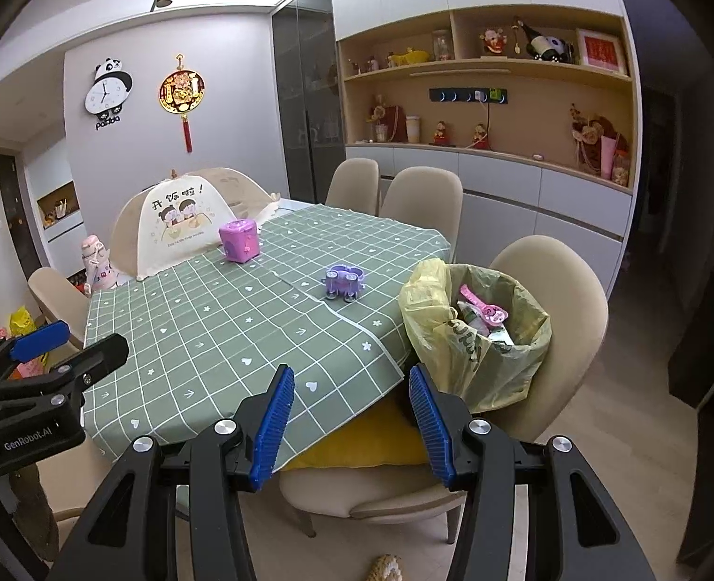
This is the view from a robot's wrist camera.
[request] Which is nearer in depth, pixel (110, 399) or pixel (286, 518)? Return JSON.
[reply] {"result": "pixel (110, 399)"}
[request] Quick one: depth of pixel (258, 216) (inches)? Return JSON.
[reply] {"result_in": 37.9}
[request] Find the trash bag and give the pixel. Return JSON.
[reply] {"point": [480, 340]}
